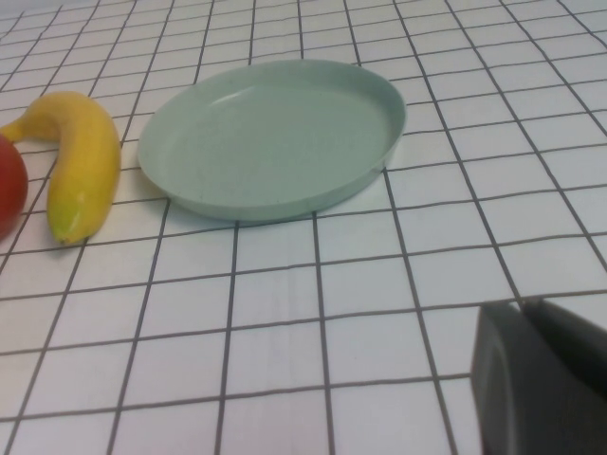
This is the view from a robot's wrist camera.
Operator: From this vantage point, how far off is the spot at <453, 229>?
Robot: 0.309 m or so.
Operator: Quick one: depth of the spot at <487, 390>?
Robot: I'd say 0.109 m.
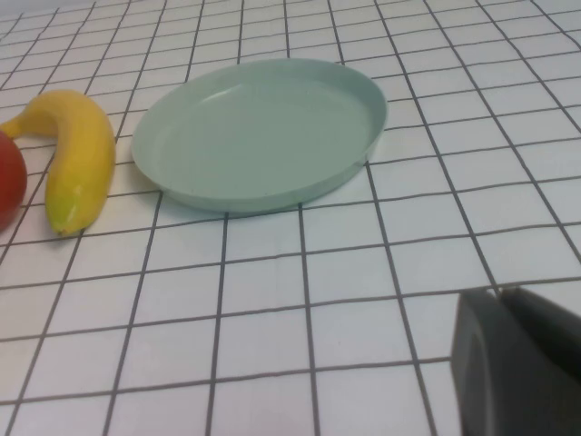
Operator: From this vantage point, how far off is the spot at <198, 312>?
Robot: 0.284 m or so.
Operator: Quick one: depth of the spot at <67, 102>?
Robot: I'd say 0.402 m.
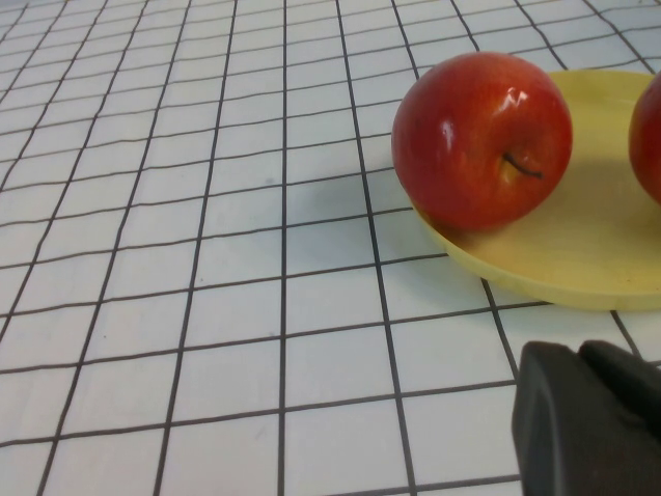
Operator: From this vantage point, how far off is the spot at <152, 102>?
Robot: 0.489 m or so.
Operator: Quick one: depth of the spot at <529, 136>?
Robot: I'd say 0.273 m.
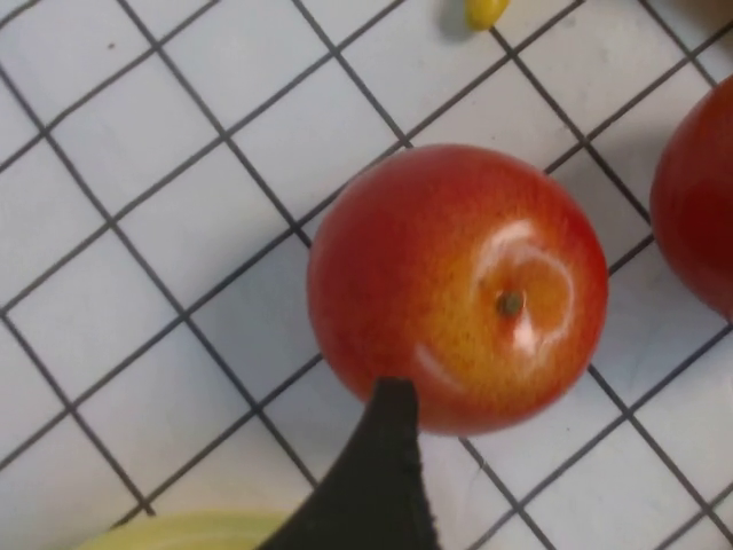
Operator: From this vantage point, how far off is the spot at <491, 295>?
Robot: 0.163 m or so.
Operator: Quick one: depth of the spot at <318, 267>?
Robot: I'd say 0.183 m.
